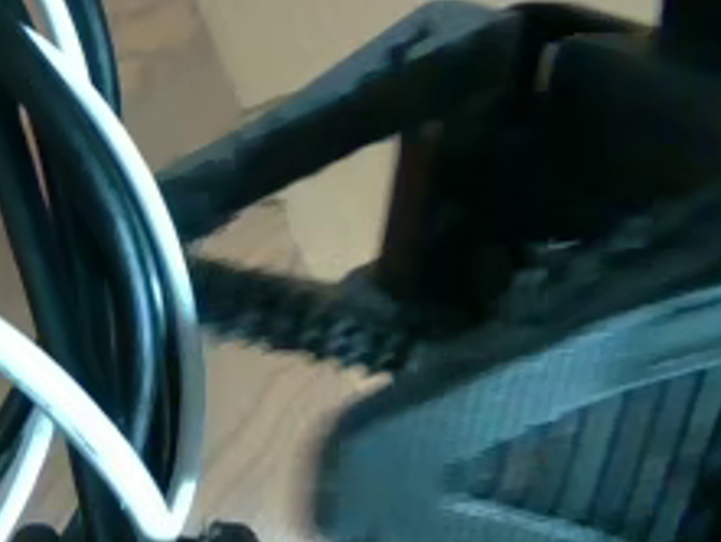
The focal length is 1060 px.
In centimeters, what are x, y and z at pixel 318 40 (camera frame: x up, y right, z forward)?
(18.8, -3.6, 86.8)

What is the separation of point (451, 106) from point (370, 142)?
0.015 metres

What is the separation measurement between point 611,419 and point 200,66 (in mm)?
759

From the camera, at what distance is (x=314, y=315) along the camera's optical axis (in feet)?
0.573

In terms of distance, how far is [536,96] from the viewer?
17.2 cm

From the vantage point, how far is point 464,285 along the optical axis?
0.607 ft

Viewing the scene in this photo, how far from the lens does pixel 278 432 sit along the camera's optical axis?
30.59 inches

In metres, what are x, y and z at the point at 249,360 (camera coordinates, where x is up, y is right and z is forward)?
(-0.064, -0.081, 0.764)

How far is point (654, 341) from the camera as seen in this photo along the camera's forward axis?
0.371 feet

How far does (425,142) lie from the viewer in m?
0.177

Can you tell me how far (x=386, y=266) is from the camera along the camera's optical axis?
0.186 meters

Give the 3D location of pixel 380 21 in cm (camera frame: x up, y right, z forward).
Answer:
(19.9, 1.3, 85.7)

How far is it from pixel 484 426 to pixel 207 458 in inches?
22.23

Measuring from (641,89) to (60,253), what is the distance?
0.300 ft

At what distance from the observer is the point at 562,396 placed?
11.1cm

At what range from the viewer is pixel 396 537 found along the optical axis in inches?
4.35
